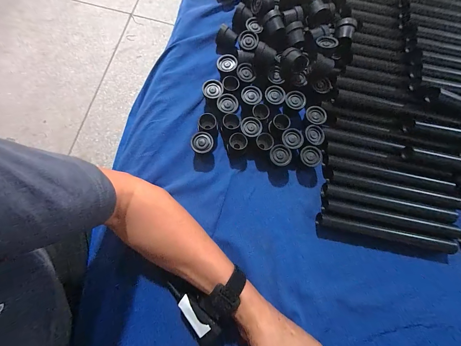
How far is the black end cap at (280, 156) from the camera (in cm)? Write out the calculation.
Endpoints: (269, 155), (292, 155)
Real span ≈ 3.8 cm
Span in pixels = 292 - 269 = 23 px
Focal length ≈ 210 px
Distance from the camera = focal length * real span / span in pixels = 210 * 3.8 / 23 = 34.7 cm
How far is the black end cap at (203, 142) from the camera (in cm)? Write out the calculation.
Endpoints: (190, 142), (214, 142)
Real span ≈ 3.9 cm
Span in pixels = 214 - 190 = 24 px
Distance from the camera = focal length * real span / span in pixels = 210 * 3.9 / 24 = 34.1 cm
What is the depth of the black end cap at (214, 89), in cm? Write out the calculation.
Endpoints: (202, 89), (223, 89)
Real span ≈ 3.8 cm
Span in pixels = 223 - 202 = 21 px
Distance from the camera = focal length * real span / span in pixels = 210 * 3.8 / 21 = 38.0 cm
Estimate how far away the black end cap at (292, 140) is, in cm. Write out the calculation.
Endpoints: (281, 138), (303, 138)
Real span ≈ 3.8 cm
Span in pixels = 303 - 281 = 22 px
Distance from the camera = focal length * real span / span in pixels = 210 * 3.8 / 22 = 36.3 cm
